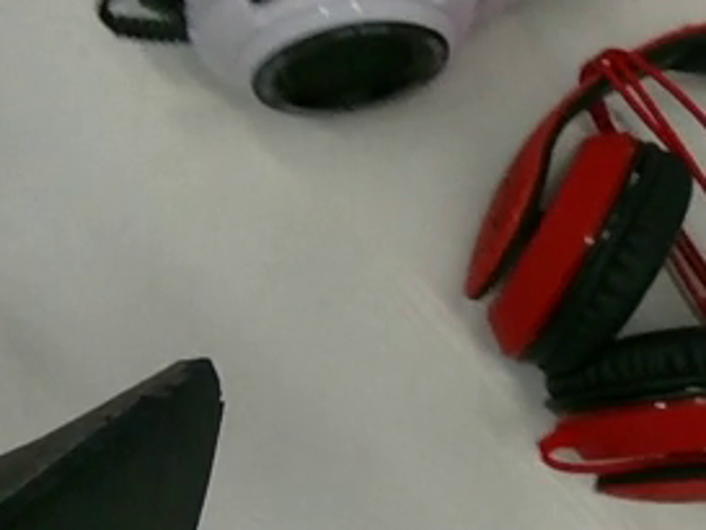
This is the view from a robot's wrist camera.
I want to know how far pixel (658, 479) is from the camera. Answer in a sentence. Pixel (658, 479) sits about 307 mm away.
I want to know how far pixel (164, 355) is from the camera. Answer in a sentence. Pixel (164, 355) sits about 387 mm away.
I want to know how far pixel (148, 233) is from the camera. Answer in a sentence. Pixel (148, 233) sits about 391 mm away.
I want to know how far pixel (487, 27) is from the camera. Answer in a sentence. Pixel (487, 27) sits about 392 mm away.
